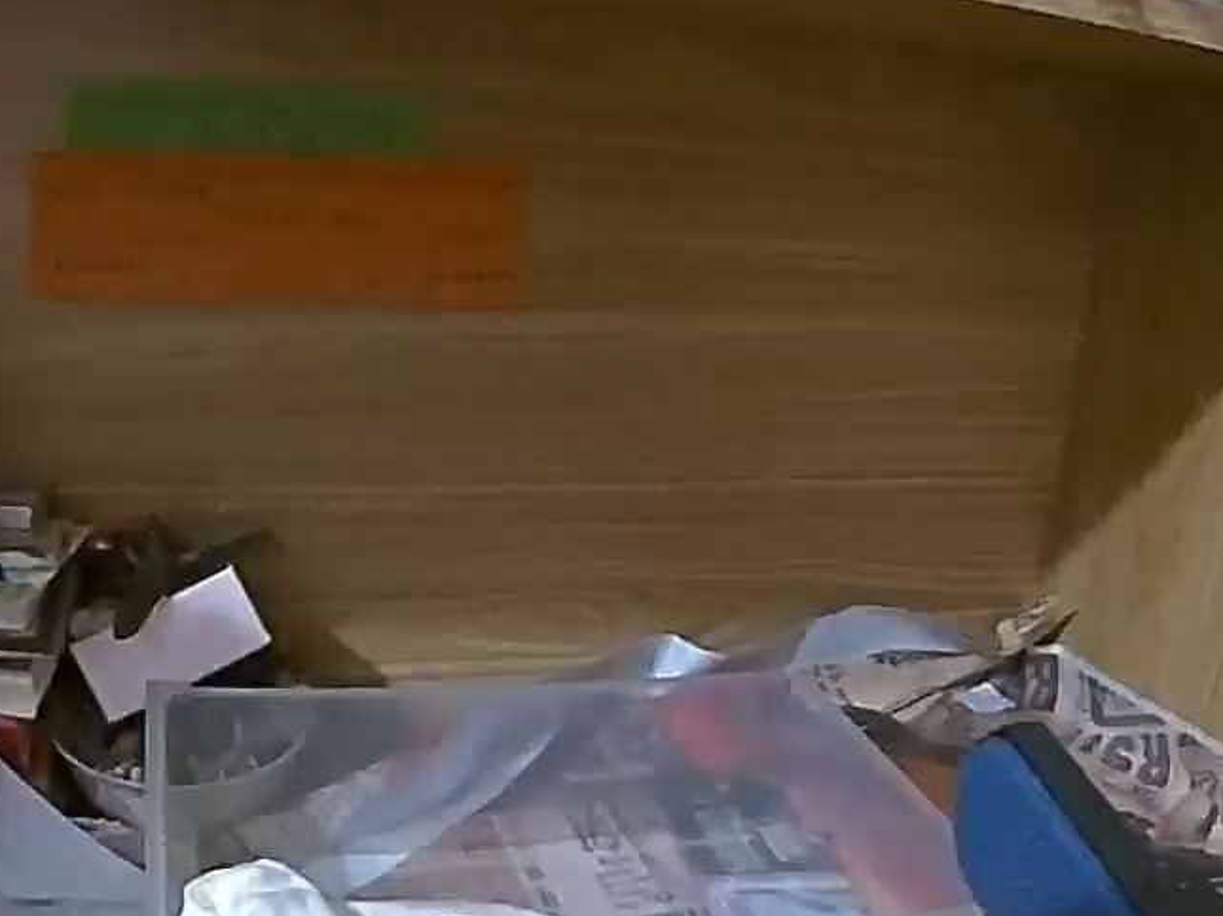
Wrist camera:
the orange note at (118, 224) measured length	20.6 centimetres.
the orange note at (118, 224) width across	6.0 centimetres.
